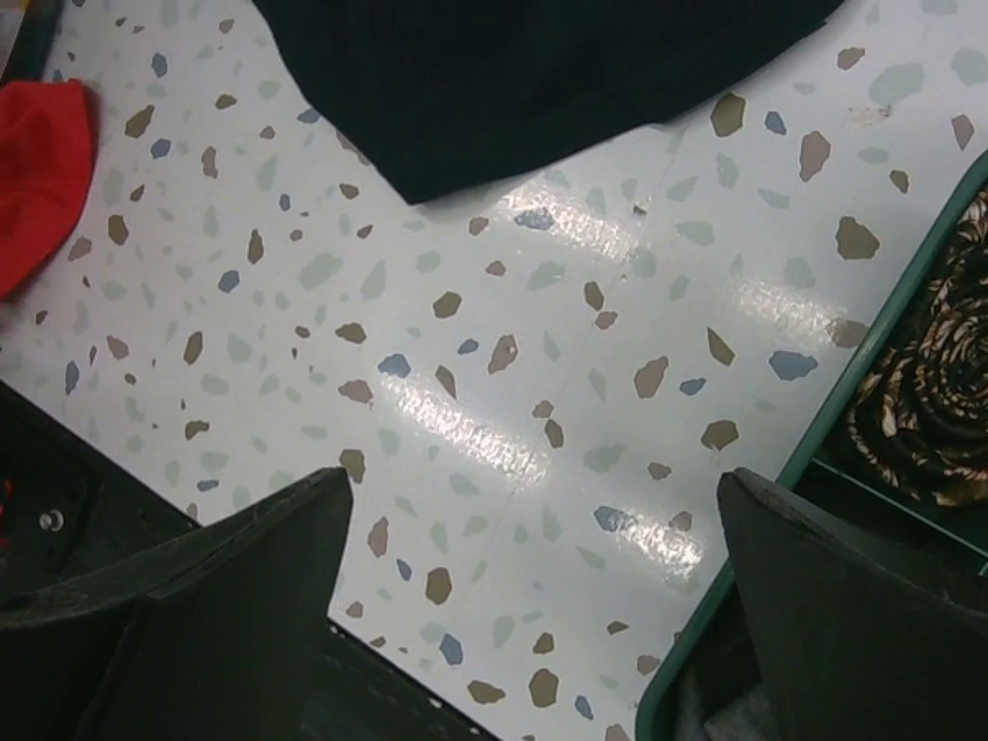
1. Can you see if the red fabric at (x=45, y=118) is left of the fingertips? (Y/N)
Y
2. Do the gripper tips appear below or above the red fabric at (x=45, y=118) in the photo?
below
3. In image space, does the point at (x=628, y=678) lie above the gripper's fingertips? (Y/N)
N
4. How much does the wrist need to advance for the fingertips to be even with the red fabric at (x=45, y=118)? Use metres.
0.303
